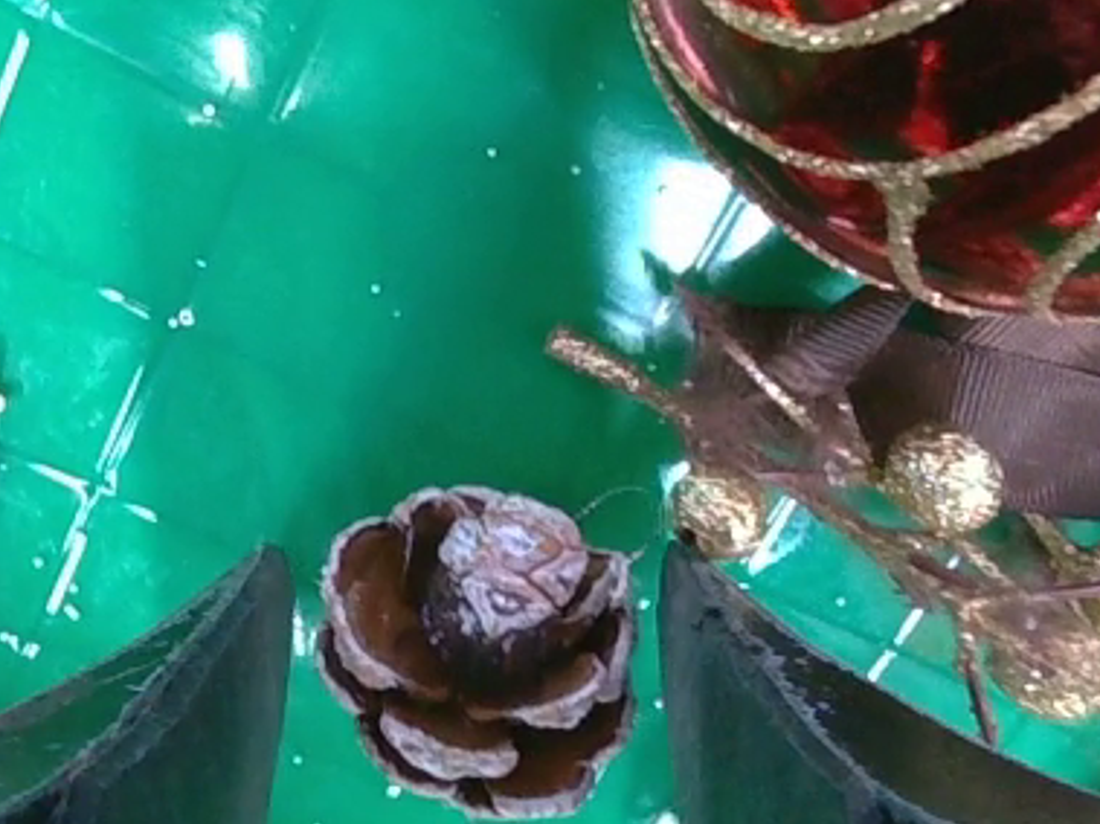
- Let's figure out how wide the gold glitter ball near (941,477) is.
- 13 millimeters
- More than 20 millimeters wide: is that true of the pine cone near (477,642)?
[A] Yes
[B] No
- [A]
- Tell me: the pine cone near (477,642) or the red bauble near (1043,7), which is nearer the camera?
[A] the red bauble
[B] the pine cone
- [A]
